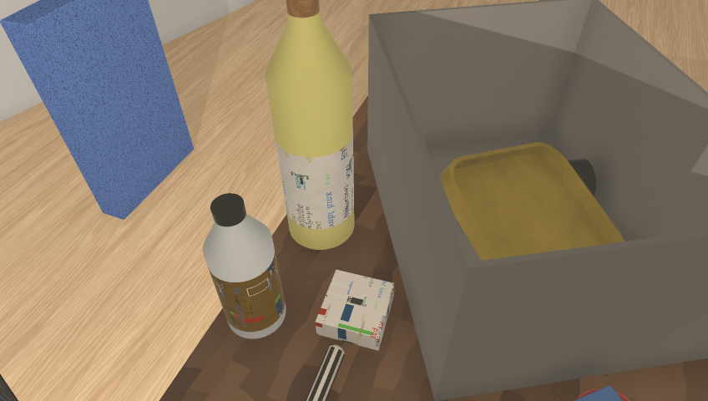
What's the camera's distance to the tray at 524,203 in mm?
573
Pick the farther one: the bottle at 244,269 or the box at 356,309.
box
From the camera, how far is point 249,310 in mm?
509
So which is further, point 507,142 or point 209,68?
point 209,68
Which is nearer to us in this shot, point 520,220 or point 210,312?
point 520,220
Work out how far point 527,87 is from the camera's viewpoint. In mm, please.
731
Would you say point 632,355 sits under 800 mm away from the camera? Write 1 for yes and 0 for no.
1
